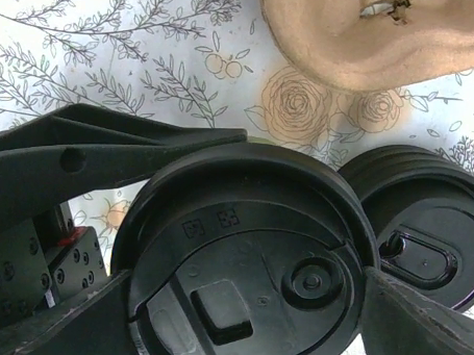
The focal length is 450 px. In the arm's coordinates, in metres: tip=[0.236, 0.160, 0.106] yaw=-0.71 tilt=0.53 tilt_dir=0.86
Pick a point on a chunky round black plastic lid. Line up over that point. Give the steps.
Chunky round black plastic lid: at (435, 214)
Where the gripper would land: (245, 278)
Offset right in the image ≈ 0.085 m
Offset up in the image ≈ 0.003 m
Image right, in the arm's axes = (cos(yaw), sin(yaw)) = (cos(-0.71), sin(-0.71)) = (0.758, -0.652)
Image up, in the arm's axes = (-sin(yaw), cos(yaw)) = (0.652, 0.758)
Move = offset right * image right + offset up * image up = 0.085 * (0.758, -0.652) + 0.003 * (0.652, 0.758) = (0.066, -0.053) m
New position = tip + move = (0.236, 0.160) + (0.066, -0.053) = (0.302, 0.107) m
Length of the move = sqrt(0.066^2 + (-0.053)^2) = 0.085 m
Lined up to begin with (within 0.02 m)? 0.085 >= 0.02, so no
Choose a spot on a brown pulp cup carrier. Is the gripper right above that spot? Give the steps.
Brown pulp cup carrier: at (456, 14)
Where the gripper would land: (245, 278)
Offset right in the image ≈ 0.087 m
Offset up in the image ≈ 0.086 m
Image right, in the arm's axes = (cos(yaw), sin(yaw)) = (cos(-0.71), sin(-0.71)) = (0.758, -0.652)
Image up, in the arm's axes = (-sin(yaw), cos(yaw)) = (0.652, 0.758)
Move = offset right * image right + offset up * image up = 0.087 * (0.758, -0.652) + 0.086 * (0.652, 0.758) = (0.122, 0.008) m
New position = tip + move = (0.236, 0.160) + (0.122, 0.008) = (0.358, 0.168) m
Length of the move = sqrt(0.122^2 + 0.008^2) = 0.122 m
Lined up (within 0.02 m)? 0.122 >= 0.02, so no
